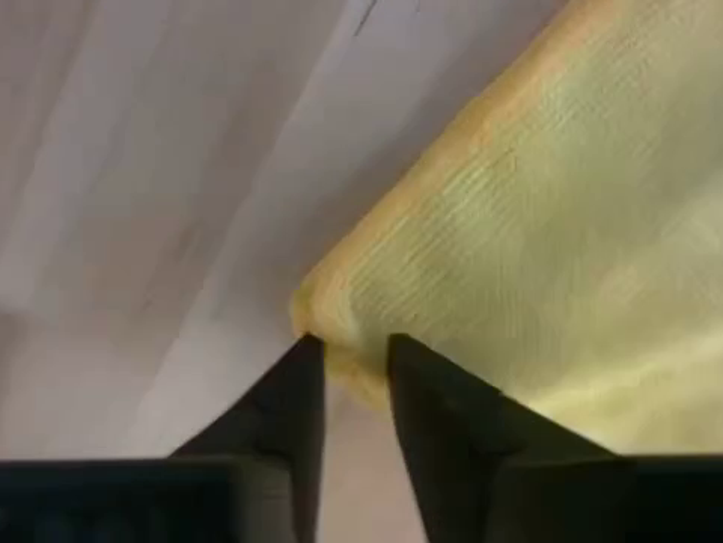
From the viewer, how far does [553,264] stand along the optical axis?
121 mm

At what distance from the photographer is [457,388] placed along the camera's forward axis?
78 mm

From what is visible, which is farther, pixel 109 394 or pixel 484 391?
pixel 109 394

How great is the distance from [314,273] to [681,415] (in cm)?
10.5

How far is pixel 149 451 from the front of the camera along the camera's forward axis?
12.3cm

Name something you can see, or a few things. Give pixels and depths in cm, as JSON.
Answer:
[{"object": "towel", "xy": [312, 320], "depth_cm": 11.4}]

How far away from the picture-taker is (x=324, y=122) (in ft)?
0.355

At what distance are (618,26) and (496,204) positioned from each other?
0.146ft

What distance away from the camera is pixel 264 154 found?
0.108m

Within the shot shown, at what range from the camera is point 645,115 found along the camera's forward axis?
0.377 feet

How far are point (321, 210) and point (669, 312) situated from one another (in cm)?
9.1

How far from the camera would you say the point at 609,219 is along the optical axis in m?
0.120

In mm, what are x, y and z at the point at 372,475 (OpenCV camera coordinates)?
(3, 55, 132)

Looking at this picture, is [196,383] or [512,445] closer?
[512,445]

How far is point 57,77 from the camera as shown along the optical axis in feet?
0.324

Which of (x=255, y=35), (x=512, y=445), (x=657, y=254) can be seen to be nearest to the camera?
(x=512, y=445)

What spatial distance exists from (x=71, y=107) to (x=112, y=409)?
0.073 meters

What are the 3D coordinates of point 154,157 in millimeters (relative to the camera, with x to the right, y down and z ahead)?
(-46, -25, 105)
